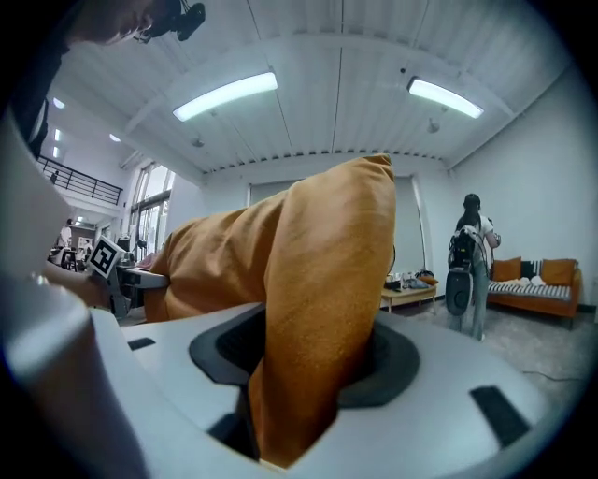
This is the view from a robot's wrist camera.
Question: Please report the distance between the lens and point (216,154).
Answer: 219.6 cm

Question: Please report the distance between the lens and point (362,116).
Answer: 158.2 cm

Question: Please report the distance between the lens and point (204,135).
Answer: 167.1 cm

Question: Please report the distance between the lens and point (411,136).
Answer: 179.0 cm

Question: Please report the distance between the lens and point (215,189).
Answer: 279.0 cm

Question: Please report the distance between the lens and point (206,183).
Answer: 283.0 cm

